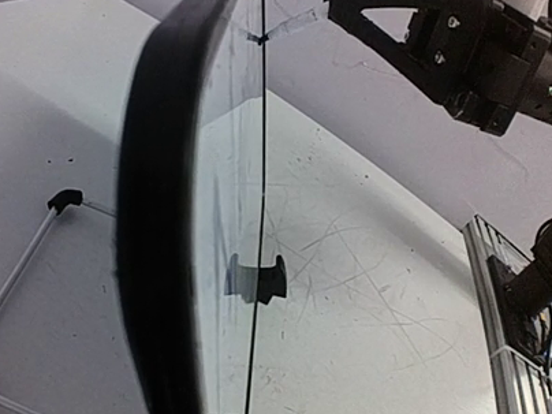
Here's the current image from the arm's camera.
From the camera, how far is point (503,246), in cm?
71.8 centimeters
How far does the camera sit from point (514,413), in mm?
407 millimeters
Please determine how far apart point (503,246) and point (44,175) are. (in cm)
69.2 centimeters
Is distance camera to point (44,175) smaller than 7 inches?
No
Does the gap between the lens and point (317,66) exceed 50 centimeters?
Yes
